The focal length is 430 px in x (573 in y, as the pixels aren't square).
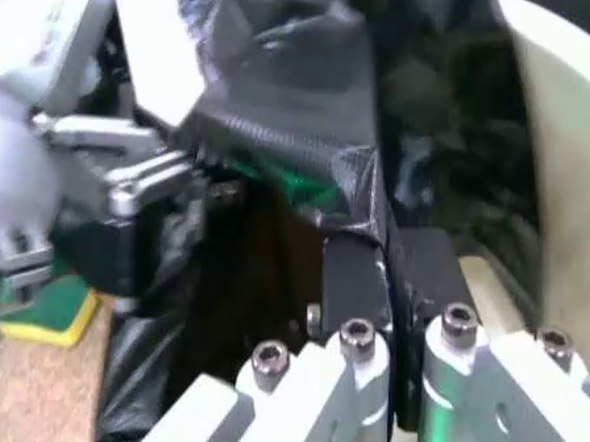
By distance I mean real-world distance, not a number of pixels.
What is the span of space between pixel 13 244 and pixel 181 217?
0.061m

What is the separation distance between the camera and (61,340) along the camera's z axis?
1.862ft

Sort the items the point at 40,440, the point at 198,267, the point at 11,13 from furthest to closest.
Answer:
the point at 40,440 > the point at 198,267 > the point at 11,13

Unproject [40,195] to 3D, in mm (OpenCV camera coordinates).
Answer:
(-88, -7, 154)

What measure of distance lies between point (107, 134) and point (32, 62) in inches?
2.36

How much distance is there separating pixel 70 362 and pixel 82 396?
46mm

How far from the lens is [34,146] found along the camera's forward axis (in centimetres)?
15.6

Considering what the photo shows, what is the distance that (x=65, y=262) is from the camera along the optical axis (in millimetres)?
168

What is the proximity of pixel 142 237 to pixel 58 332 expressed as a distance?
1.553ft

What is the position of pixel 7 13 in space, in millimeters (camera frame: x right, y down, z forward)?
(-93, -51, 145)

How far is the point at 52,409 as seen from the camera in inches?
20.72

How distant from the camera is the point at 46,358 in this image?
0.566 m

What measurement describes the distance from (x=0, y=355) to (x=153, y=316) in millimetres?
483

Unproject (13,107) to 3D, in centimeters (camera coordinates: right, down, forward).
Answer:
(-9.3, -2.8, 14.8)

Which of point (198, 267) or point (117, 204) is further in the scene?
point (198, 267)

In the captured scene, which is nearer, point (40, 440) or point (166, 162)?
point (166, 162)

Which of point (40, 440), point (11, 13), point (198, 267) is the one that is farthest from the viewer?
point (40, 440)

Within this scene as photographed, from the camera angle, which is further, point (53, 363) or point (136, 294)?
point (53, 363)

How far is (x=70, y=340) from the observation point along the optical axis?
1.861ft

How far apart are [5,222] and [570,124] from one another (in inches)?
9.00

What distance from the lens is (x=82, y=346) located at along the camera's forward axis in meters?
0.576

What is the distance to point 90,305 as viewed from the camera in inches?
23.29

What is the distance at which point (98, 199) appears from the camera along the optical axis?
0.531 feet
